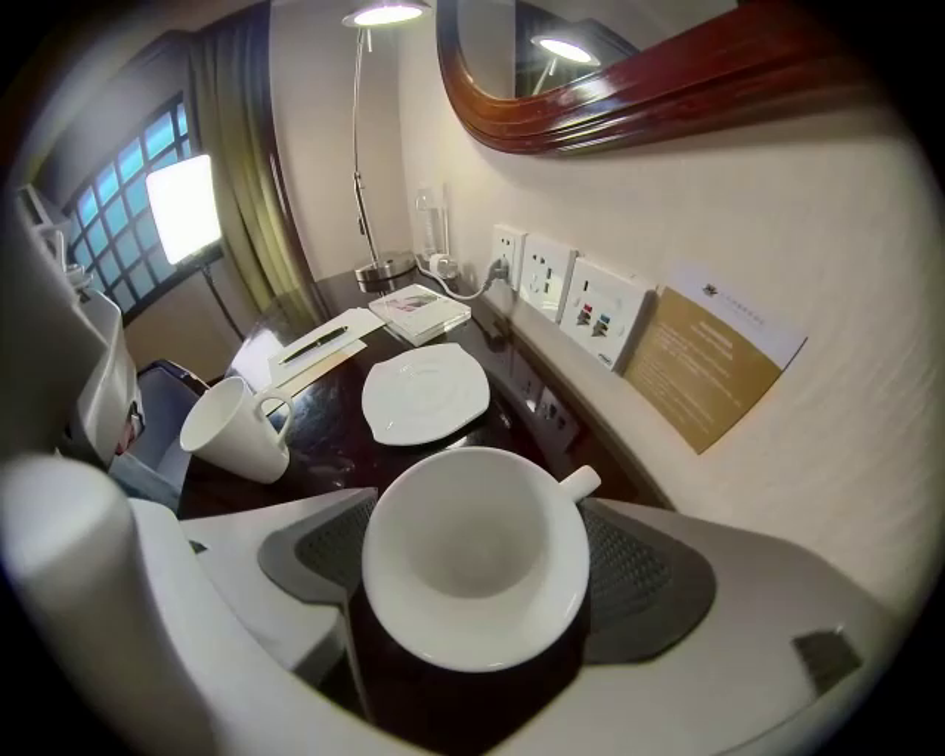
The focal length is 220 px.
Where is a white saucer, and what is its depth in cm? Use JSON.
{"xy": [418, 397], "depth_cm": 24.3}
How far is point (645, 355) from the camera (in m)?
0.163
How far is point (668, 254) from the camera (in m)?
0.118
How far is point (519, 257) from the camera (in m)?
0.287
